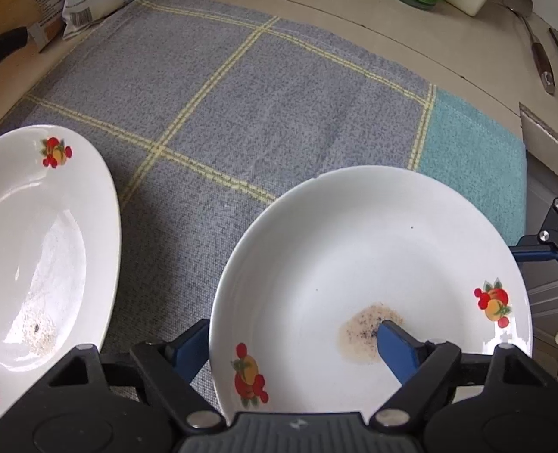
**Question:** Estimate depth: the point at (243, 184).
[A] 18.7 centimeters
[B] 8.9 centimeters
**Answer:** A

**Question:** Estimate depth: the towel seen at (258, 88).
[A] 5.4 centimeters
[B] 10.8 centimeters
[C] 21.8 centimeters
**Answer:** C

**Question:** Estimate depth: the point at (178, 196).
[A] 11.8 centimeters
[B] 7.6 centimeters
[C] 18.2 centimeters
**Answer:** C

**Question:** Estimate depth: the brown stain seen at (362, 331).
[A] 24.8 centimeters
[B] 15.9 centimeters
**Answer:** B

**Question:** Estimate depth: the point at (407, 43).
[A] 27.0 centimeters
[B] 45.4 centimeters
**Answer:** A

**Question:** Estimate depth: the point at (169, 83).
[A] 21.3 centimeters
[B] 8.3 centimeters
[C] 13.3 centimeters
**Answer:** A

